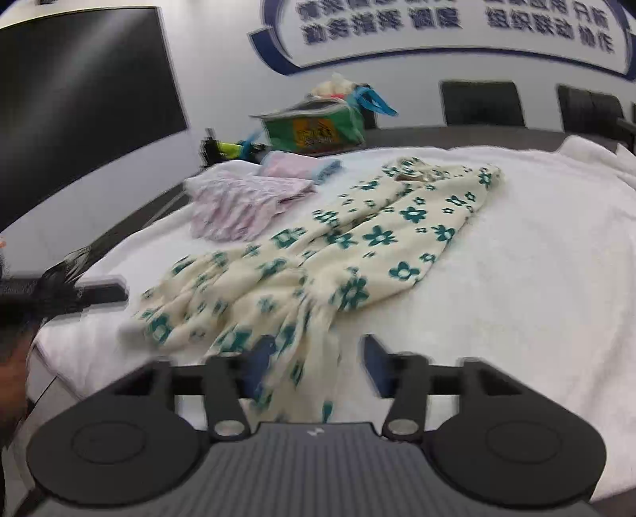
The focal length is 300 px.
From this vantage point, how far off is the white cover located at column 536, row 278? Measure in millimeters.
221
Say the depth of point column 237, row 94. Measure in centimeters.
257.2
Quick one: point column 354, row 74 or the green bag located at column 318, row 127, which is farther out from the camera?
point column 354, row 74
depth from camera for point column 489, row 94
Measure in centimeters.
121.4
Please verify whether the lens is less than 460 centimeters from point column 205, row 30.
Yes
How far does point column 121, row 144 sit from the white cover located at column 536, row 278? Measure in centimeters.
244.0
